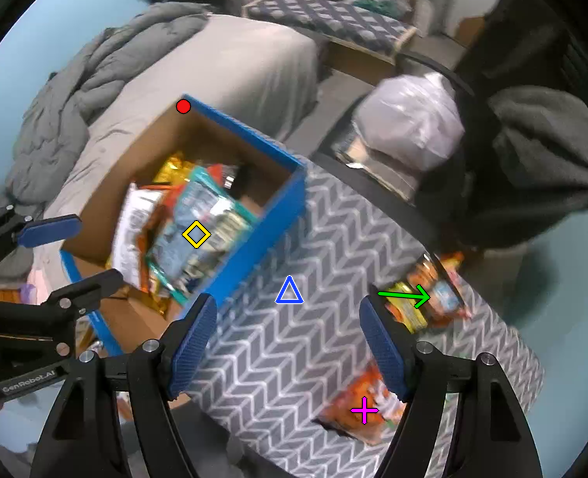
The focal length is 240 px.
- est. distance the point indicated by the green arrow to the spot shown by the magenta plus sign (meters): 0.144
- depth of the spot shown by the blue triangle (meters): 0.307
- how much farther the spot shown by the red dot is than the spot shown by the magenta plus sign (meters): 0.075
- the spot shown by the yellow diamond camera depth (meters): 0.246
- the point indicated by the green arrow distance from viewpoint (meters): 0.237
